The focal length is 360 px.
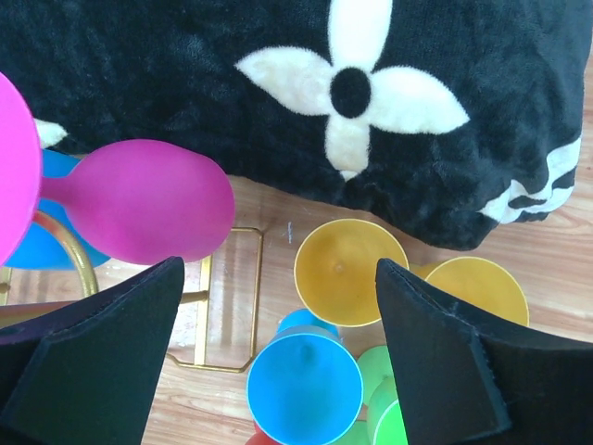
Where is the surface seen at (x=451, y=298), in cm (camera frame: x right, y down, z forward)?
(4.4, 2.2, 10.0)

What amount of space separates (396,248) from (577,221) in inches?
11.81

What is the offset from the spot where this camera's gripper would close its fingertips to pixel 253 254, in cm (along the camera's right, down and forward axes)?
(-4.3, 2.2, 29.1)

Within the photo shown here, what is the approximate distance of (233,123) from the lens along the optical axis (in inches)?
11.85

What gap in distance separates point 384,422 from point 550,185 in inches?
9.90

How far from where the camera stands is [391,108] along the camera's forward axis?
0.25m

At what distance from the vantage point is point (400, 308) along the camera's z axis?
11.5 cm

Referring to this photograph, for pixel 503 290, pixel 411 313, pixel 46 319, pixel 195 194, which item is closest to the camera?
pixel 46 319

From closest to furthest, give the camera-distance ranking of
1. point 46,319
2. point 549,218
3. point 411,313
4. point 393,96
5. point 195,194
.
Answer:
point 46,319, point 411,313, point 195,194, point 393,96, point 549,218

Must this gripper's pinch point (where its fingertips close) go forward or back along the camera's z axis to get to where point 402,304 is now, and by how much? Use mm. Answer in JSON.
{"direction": "back", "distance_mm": 36}

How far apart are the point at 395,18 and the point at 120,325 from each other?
9.11 inches

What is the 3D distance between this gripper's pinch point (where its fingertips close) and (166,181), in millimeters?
108

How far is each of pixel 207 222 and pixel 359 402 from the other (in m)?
0.17

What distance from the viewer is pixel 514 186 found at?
318mm

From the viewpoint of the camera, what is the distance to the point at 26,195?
107 millimetres

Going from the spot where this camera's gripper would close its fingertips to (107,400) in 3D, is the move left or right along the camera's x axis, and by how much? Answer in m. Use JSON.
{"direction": "left", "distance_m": 0.040}

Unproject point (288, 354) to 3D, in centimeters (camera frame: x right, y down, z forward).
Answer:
(-0.5, 13.2, 35.2)

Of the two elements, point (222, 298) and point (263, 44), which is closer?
point (263, 44)

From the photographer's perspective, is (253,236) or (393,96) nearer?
(393,96)

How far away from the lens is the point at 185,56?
0.855 ft

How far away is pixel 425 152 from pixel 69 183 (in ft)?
0.78

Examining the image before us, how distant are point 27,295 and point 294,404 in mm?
373

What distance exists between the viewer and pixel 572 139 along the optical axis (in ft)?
0.93

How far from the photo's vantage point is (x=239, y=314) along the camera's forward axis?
0.43 meters

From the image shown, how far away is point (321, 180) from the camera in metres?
0.32

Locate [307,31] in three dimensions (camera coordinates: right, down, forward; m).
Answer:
(0.009, -0.123, 0.235)
